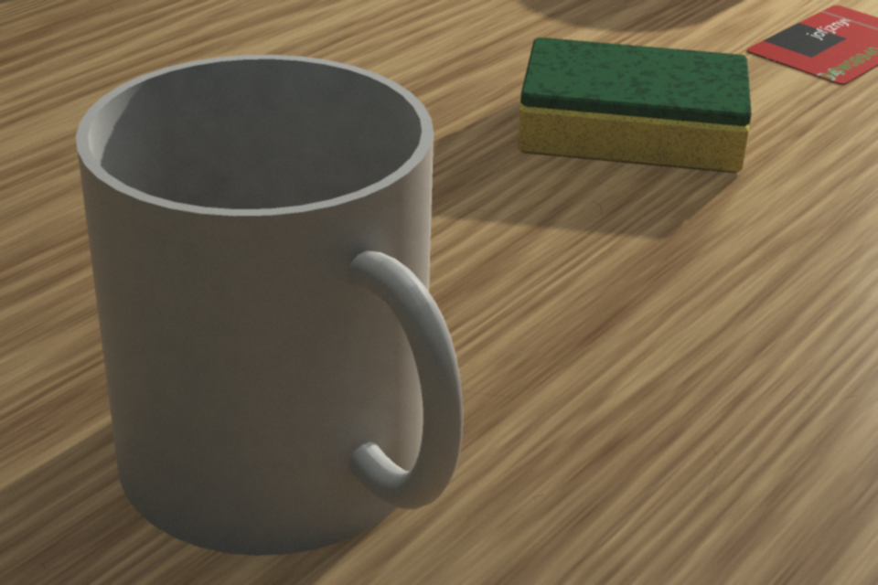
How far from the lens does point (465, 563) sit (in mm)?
388

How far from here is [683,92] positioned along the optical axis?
57.9 centimetres

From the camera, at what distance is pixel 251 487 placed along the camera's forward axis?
0.374m

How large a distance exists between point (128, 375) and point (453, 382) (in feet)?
0.303

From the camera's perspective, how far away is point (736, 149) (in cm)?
57.3

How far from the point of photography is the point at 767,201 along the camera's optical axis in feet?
1.843

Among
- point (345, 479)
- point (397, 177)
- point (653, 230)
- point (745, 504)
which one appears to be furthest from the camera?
point (653, 230)

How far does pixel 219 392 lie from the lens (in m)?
0.358

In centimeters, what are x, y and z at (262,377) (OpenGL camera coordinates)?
(-4.4, -2.1, -35.5)

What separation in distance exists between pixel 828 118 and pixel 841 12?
5.03 inches

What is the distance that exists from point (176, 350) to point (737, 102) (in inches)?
11.86

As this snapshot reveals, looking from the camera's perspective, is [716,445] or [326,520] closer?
[326,520]

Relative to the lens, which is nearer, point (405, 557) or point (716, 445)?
point (405, 557)

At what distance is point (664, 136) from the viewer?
57.4 cm

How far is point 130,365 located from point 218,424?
0.028m

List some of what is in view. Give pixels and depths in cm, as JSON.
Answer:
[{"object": "sponge", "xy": [636, 104], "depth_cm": 56.9}, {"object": "mug", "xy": [269, 303], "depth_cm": 34.3}]

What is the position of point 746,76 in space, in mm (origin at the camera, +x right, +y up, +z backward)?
(129, 91, -594)

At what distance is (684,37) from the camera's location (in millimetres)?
697
